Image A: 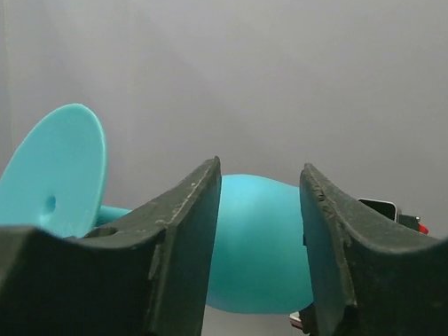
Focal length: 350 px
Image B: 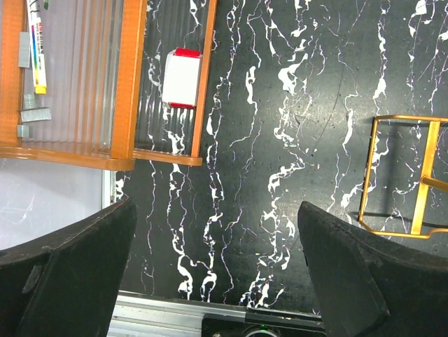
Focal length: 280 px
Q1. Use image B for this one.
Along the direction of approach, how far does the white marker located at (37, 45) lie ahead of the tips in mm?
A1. 176 millimeters

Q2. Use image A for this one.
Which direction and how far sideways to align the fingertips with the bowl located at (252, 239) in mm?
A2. left: 3 millimeters

